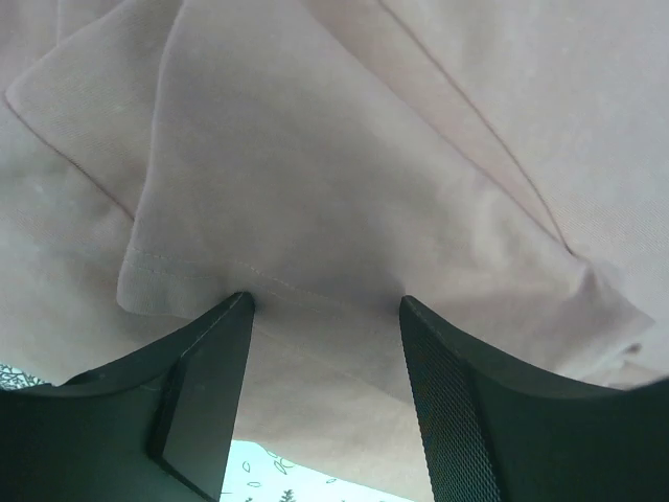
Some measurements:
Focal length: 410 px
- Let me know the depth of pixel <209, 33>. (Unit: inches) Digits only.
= 4.5
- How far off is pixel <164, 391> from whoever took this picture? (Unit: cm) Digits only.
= 7.4
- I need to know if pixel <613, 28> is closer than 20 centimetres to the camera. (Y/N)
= Y.
